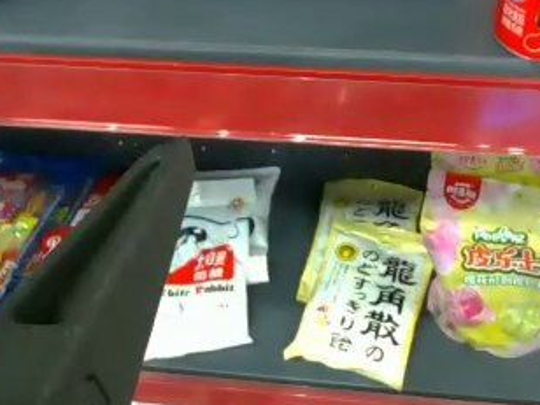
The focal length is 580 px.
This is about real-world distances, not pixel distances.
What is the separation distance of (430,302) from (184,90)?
0.433 m

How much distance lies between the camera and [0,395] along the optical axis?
76 millimetres

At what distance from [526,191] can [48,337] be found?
0.501 m

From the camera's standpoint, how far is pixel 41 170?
85.2 cm

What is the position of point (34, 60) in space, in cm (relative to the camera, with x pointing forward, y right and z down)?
(33.9, -12.8, -7.9)

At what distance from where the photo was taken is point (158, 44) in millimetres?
324

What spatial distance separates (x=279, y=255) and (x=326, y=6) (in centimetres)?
43.8

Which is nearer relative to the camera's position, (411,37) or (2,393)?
(2,393)

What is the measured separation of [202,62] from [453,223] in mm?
324

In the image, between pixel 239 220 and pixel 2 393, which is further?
pixel 239 220

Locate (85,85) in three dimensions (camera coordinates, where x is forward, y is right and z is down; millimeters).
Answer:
(336, -100, -66)

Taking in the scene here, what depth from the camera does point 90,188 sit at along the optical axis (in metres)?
0.845

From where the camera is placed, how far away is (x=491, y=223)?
522 millimetres

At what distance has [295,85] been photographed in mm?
303

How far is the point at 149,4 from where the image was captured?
1.179 ft

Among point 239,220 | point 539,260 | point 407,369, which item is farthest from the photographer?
point 239,220

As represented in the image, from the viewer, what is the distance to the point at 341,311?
2.107 feet

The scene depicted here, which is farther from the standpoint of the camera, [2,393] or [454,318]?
[454,318]

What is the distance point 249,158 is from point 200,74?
48.7 centimetres

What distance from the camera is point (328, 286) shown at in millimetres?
662

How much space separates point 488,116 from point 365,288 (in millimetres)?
399

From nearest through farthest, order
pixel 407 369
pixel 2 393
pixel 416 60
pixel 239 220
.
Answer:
pixel 2 393
pixel 416 60
pixel 407 369
pixel 239 220

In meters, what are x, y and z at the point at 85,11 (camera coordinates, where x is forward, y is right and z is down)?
(0.360, -0.108, -0.115)
